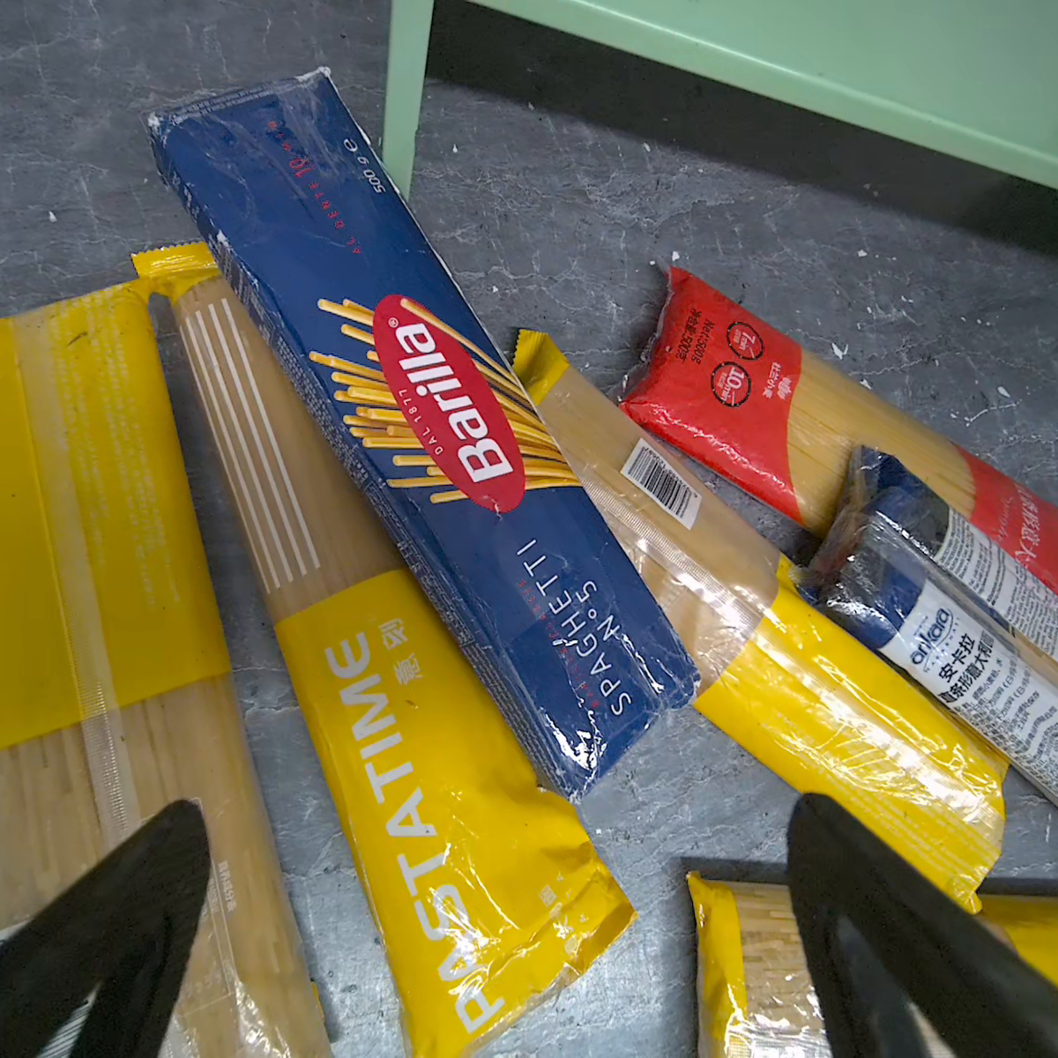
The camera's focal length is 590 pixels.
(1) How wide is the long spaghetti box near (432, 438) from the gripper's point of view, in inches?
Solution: 2.8 in
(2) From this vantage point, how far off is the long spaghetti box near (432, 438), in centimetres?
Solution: 21.0 cm
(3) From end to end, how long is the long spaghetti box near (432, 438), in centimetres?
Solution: 26.4 cm
